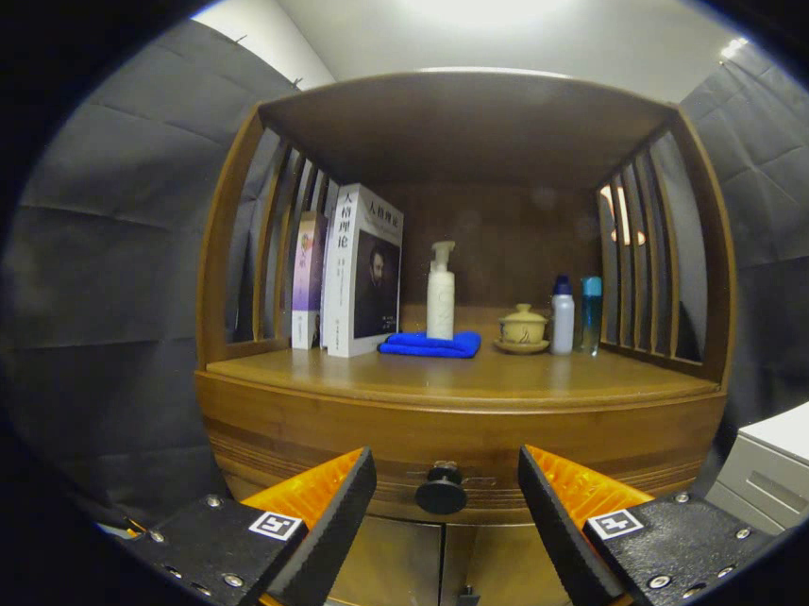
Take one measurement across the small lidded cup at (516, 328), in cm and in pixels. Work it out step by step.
Real span ≈ 7.2 cm
Endpoints: (499, 328), (546, 328)
Span in pixels = 546 − 499 = 47 px
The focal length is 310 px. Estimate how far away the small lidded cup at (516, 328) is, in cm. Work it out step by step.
Distance = focal length × real span ÷ span in pixels = 310 × 7.2 ÷ 47 = 47.5 cm
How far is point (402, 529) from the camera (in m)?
0.225
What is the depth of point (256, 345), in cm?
35.7
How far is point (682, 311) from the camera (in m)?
0.309
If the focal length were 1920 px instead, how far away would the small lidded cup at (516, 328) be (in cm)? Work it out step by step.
Distance = focal length × real span ÷ span in pixels = 1920 × 7.2 ÷ 47 = 294.1 cm
